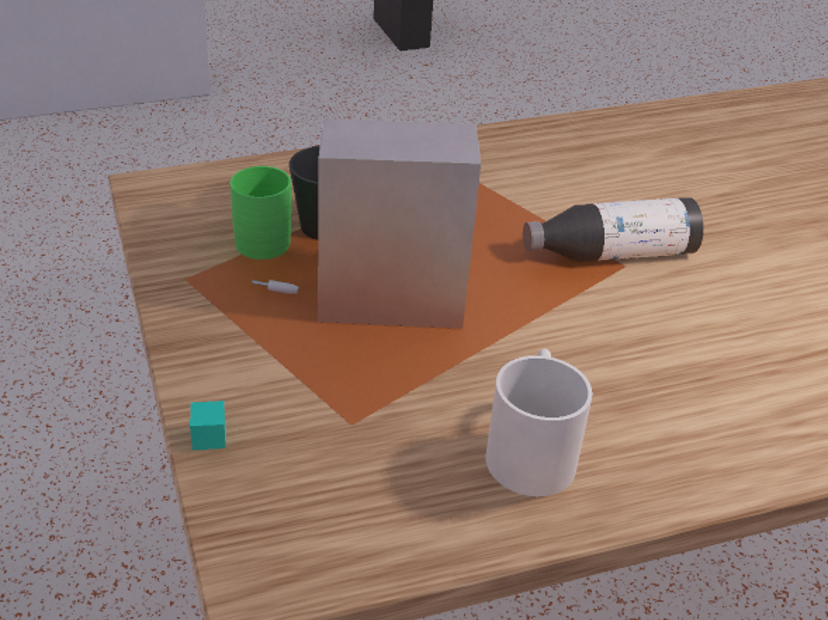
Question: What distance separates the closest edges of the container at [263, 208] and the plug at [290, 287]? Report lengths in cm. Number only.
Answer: 4

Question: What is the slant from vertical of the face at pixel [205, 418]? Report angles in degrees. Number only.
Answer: 88

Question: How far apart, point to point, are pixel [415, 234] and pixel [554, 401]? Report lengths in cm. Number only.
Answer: 19

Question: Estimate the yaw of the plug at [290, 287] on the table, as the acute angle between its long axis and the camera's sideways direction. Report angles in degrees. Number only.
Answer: 12

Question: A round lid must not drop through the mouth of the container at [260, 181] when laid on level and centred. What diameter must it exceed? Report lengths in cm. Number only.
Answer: 6

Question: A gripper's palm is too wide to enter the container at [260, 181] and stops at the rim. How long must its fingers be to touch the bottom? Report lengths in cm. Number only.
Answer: 7

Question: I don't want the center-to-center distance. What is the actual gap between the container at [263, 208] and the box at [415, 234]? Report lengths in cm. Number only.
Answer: 6

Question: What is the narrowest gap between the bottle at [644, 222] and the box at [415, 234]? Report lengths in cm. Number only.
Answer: 8

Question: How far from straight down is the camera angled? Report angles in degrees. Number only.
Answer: 52

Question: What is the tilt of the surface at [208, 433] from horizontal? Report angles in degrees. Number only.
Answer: 90

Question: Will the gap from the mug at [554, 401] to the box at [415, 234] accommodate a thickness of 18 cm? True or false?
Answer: false

